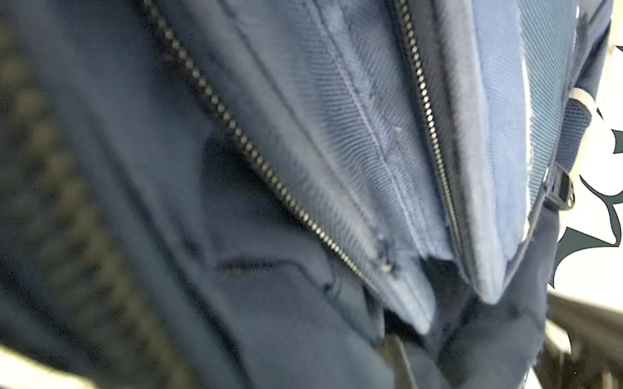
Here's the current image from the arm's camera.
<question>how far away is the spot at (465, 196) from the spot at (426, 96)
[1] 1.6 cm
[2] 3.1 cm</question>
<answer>2</answer>
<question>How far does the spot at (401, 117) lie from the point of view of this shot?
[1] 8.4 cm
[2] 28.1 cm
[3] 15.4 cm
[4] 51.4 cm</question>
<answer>1</answer>
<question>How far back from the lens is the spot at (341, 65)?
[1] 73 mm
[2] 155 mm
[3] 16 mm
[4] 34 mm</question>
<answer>1</answer>
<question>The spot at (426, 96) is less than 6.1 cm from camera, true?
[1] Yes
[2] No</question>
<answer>2</answer>
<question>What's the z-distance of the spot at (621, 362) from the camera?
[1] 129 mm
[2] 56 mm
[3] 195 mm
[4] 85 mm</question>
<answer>3</answer>
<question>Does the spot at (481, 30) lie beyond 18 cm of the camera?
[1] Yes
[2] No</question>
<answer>2</answer>
